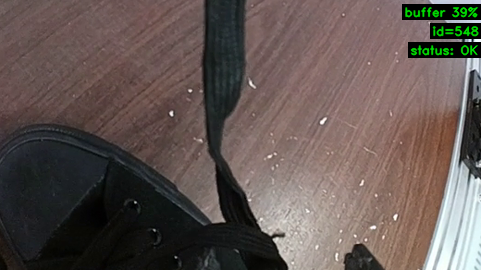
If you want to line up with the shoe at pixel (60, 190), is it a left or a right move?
It's left for the shoe at pixel (60, 190).
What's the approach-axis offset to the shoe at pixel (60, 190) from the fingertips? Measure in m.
0.018 m forward.
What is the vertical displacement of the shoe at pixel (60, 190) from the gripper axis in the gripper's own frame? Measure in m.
Move 0.005 m up.
